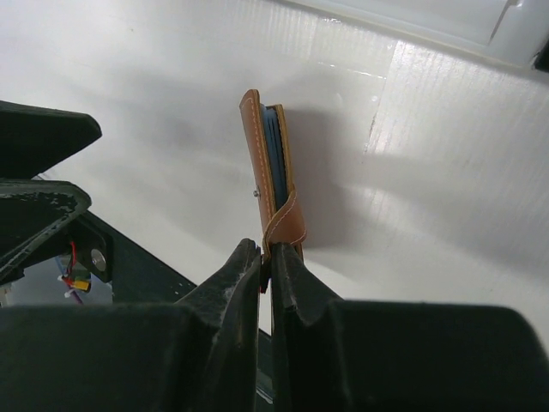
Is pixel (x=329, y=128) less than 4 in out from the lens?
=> No
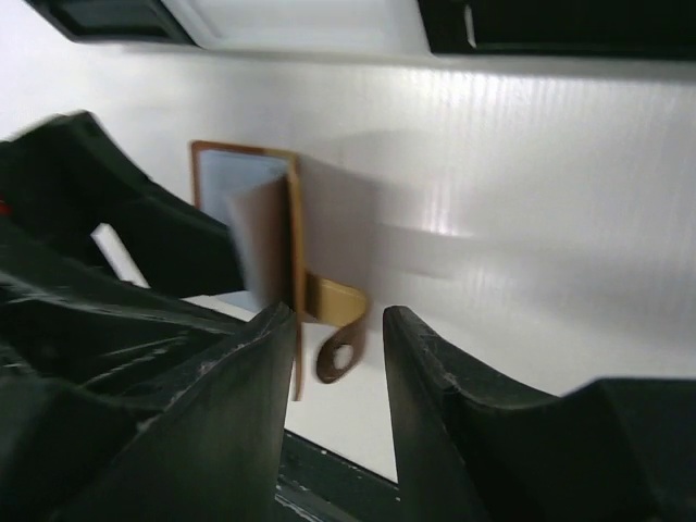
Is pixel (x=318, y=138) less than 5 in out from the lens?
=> No
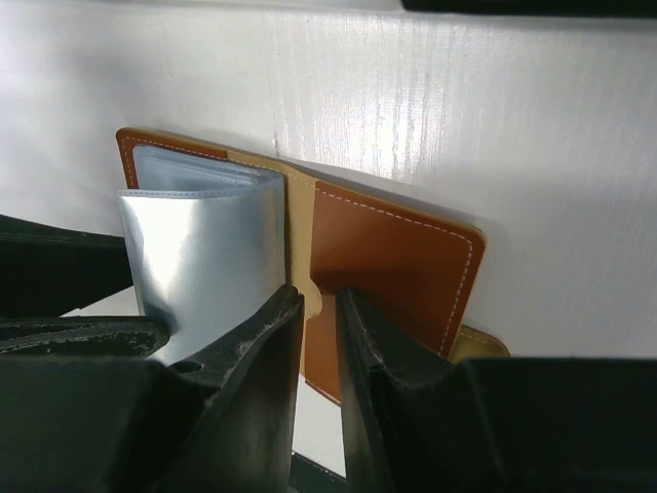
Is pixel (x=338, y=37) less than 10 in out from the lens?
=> Yes
